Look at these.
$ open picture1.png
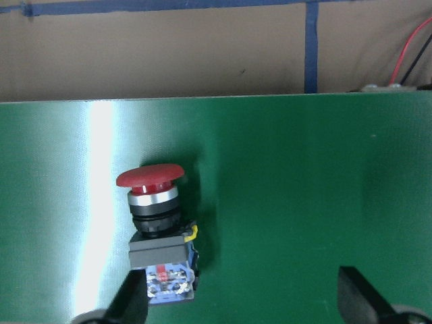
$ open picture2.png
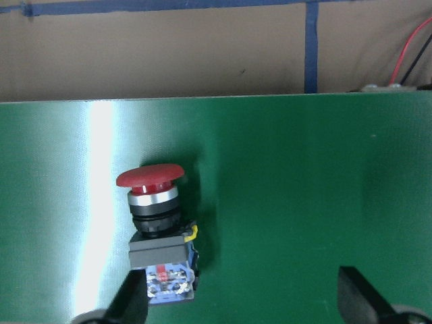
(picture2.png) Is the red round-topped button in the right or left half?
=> left
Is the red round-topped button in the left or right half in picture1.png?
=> left
